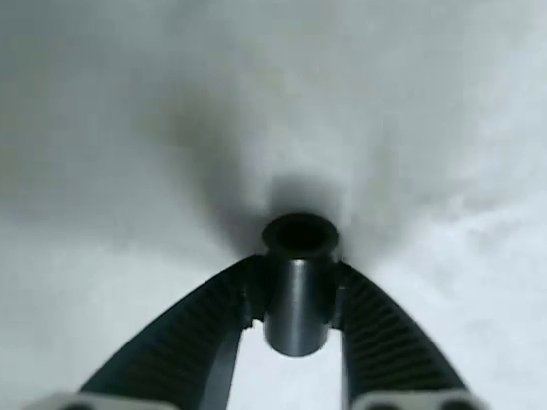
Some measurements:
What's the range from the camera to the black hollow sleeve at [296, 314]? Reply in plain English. About 0.120 metres.
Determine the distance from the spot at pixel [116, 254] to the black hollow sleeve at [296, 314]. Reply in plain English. Around 0.061 metres, point to point.
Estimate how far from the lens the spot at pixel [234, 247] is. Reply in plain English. The camera is 0.140 metres from the spot at pixel [234, 247].
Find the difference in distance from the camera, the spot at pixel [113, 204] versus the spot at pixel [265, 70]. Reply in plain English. The spot at pixel [113, 204] is farther by 0.028 metres.
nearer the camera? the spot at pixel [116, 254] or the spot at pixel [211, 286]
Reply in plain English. The closer one is the spot at pixel [211, 286].
